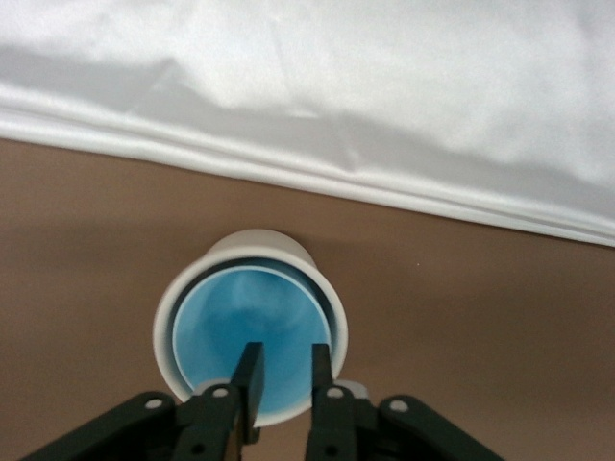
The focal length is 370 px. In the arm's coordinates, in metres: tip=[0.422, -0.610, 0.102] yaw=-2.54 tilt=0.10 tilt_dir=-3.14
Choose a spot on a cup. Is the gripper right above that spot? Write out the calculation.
Cup: pixel (257, 288)
Where the gripper would land: (284, 315)
Error right in the picture ≈ -0.018 m
Error up in the picture ≈ 0.017 m
Picture right, in the arm's axes = (cos(yaw), sin(yaw)) = (cos(-2.54), sin(-2.54)) = (-0.824, -0.566)
Picture up, in the arm's axes = (-sin(yaw), cos(yaw)) = (0.566, -0.824)
Move = error right · picture right + error up · picture up = -0.018 · (-0.824, -0.566) + 0.017 · (0.566, -0.824) = (0.024, -0.004) m
Goal = tip + move = (0.422, -0.610) + (0.024, -0.004) = (0.446, -0.614) m
Length of the move = √(0.024² + (-0.004)²) = 0.024 m
Lined up (within 0.02 m)? 0.024 ≥ 0.02, so no
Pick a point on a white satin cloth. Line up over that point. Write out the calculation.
White satin cloth: pixel (468, 110)
Where the gripper would land: (284, 315)
Error right in the picture ≈ 0.129 m
Error up in the picture ≈ 0.130 m
Picture right, in the arm's axes = (cos(yaw), sin(yaw)) = (cos(-2.54), sin(-2.54)) = (-0.824, -0.566)
Picture up, in the arm's axes = (-sin(yaw), cos(yaw)) = (0.566, -0.824)
Move = error right · picture right + error up · picture up = 0.129 · (-0.824, -0.566) + 0.130 · (0.566, -0.824) = (-0.033, -0.180) m
Goal = tip + move = (0.422, -0.610) + (-0.033, -0.180) = (0.389, -0.790) m
Length of the move = √((-0.033)² + (-0.180)²) = 0.183 m
Already lined up (within 0.02 m)? 0.183 ≥ 0.02, so no
